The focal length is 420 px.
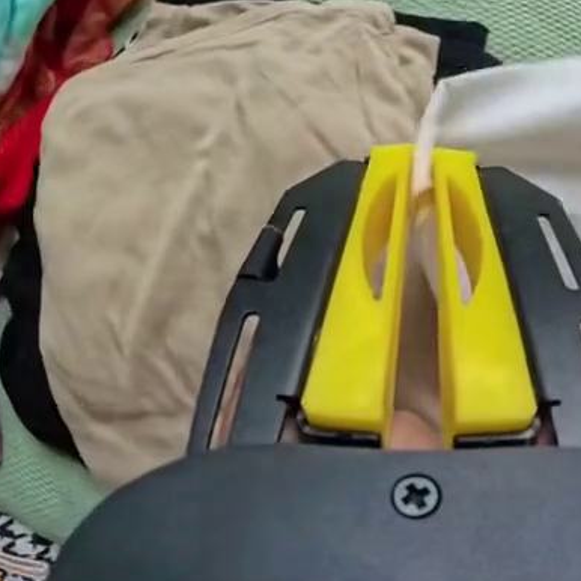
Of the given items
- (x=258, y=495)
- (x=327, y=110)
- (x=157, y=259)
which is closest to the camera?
(x=258, y=495)

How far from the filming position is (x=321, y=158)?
267 mm

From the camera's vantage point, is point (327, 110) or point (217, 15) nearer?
point (327, 110)

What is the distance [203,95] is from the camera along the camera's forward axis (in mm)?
315

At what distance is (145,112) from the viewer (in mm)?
333

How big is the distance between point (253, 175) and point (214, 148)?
0.04 metres

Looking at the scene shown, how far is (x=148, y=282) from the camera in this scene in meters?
0.32

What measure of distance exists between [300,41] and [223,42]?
0.244ft

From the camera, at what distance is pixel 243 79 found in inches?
11.76

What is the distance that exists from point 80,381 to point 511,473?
352 mm

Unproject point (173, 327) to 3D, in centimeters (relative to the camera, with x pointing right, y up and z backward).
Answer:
(-8.5, -2.9, -31.7)

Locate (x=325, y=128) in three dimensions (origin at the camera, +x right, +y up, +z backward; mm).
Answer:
(20, 106, -267)

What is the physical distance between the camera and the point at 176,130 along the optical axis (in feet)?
1.05

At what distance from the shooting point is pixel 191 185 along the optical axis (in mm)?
307

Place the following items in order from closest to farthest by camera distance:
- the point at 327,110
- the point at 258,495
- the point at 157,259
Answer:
the point at 258,495 → the point at 327,110 → the point at 157,259

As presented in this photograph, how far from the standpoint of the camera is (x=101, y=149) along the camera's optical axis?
13.31 inches

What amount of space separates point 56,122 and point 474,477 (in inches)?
16.46

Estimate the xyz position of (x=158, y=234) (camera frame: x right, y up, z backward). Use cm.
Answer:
(-9.9, 3.8, -31.6)

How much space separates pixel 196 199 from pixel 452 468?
0.918 feet

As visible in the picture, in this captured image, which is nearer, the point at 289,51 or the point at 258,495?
the point at 258,495

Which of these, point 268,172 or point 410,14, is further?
point 410,14

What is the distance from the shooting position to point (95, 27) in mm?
421
